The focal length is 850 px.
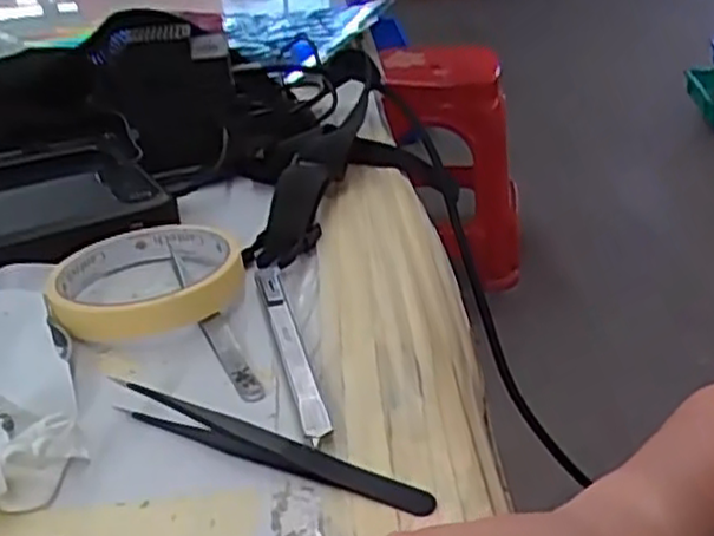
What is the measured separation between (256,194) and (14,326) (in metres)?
0.188

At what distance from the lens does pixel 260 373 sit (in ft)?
1.145

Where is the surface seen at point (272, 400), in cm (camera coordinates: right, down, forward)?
(-3.3, 5.2, 33.6)

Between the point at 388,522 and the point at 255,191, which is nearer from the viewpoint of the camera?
the point at 388,522

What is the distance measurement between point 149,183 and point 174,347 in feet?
0.442

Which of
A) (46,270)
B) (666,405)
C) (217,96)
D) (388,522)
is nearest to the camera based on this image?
(388,522)

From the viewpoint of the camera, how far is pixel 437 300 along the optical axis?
397mm

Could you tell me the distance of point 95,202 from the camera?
17.82 inches

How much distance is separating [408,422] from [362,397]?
2.1 centimetres

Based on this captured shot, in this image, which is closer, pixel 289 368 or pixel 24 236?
pixel 289 368

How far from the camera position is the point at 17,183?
48.9cm

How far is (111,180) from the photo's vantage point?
19.39 inches

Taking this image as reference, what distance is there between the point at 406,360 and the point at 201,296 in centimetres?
9.6

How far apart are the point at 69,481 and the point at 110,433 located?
30mm

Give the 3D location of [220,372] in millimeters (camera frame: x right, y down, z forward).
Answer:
(-57, 43, 355)

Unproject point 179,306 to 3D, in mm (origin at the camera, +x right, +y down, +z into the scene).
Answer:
(-77, 17, 372)

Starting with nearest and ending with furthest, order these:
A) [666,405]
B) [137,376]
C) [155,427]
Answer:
1. [155,427]
2. [137,376]
3. [666,405]

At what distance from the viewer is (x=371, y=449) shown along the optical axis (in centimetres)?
30.5

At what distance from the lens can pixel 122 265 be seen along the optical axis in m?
0.439

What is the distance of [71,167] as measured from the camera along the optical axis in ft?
1.675

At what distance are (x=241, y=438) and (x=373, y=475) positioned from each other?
51 mm

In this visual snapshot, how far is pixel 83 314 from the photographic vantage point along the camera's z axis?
36.9cm

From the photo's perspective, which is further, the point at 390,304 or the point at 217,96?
the point at 217,96
